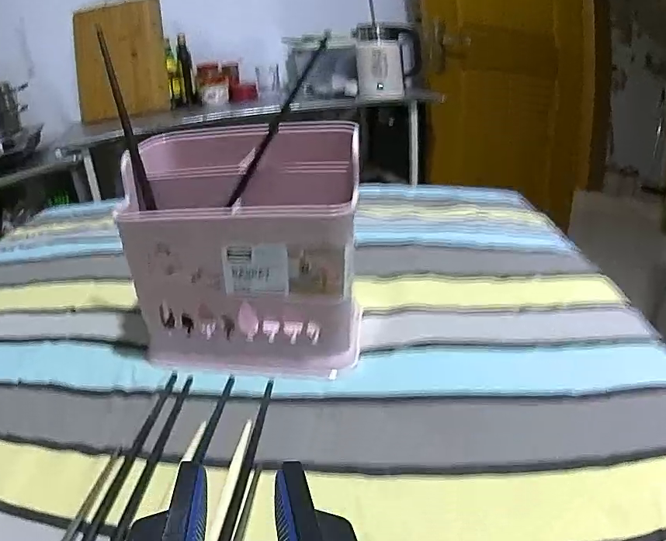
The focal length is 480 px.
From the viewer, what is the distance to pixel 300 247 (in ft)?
0.859

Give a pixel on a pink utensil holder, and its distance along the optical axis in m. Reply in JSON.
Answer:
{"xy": [241, 272], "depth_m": 0.272}

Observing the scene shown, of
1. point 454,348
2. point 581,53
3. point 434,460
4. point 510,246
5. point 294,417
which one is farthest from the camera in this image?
point 581,53

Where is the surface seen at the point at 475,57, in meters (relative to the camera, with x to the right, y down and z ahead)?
(0.541, -0.780, 1.568)

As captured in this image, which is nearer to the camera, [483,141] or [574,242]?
[483,141]

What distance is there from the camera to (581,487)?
0.689 feet

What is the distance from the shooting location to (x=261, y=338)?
0.967ft

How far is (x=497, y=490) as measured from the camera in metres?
0.213

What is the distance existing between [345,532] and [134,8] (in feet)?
5.712

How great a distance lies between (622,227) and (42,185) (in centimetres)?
293.6

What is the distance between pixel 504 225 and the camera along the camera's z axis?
0.516 meters

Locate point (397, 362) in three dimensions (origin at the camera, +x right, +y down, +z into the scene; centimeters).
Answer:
(4.2, 5.8, 30.5)

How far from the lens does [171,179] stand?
296mm

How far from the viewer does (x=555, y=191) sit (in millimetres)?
1979

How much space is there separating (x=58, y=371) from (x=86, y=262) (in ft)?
0.606

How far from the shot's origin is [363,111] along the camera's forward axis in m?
1.718

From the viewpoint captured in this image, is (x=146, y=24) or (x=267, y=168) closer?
(x=267, y=168)

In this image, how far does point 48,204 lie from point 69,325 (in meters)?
1.072
